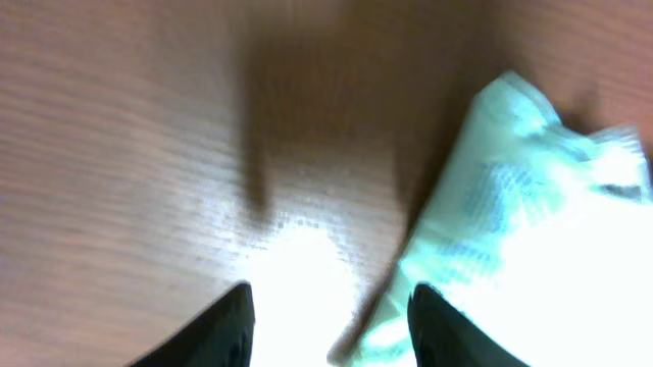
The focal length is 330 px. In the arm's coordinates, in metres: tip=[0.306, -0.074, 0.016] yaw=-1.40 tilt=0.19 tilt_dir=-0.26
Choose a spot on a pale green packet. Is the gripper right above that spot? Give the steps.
Pale green packet: pixel (529, 171)
Going straight down, the gripper lands at: (321, 257)
Offset right in the image ≈ 0.062 m
Offset up in the image ≈ 0.035 m
Image right, in the arm's axes = (cos(yaw), sin(yaw)) = (cos(-1.40), sin(-1.40)) = (0.170, -0.985)
Image up, in the arm's axes = (-sin(yaw), cos(yaw)) = (0.985, 0.170)
Move = offset right * image right + offset up * image up = 0.062 * (0.170, -0.985) + 0.035 * (0.985, 0.170) = (0.045, -0.055) m
Goal = tip + move = (0.306, -0.074) + (0.045, -0.055) = (0.351, -0.129) m
Length of the move = sqrt(0.045^2 + (-0.055)^2) = 0.071 m
Lined up (within 0.02 m)? 0.071 >= 0.02, so no
